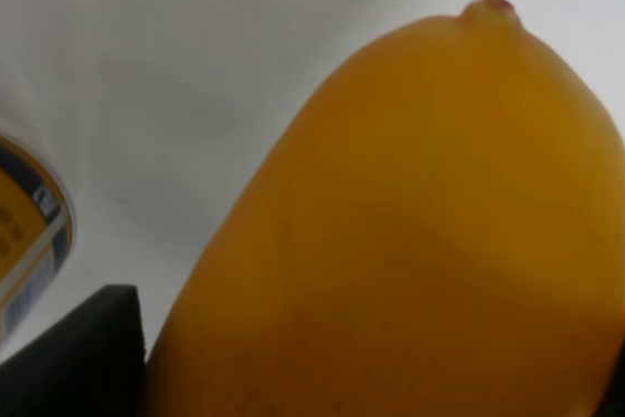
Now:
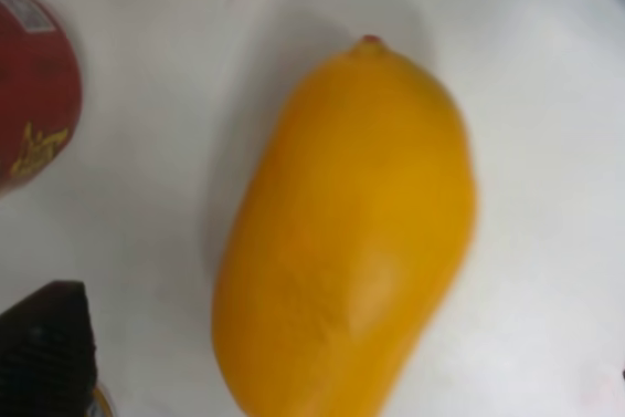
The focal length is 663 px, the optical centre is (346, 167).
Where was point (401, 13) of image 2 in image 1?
out of view
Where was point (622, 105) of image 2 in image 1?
out of view
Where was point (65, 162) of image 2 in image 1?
out of view
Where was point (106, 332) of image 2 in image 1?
[54, 115]
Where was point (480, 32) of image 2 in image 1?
out of view
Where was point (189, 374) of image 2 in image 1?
[148, 164]
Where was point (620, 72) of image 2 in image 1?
out of view
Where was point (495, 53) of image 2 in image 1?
out of view
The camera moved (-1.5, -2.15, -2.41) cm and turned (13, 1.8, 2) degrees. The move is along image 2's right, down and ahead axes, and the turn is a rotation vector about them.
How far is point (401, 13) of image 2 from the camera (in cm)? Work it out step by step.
Match in image 1: out of view, so can't triangulate
Depth by eye: about 19.8 cm
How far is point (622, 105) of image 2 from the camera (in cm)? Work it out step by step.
Match in image 1: out of view, so can't triangulate
Depth by eye: about 20.4 cm
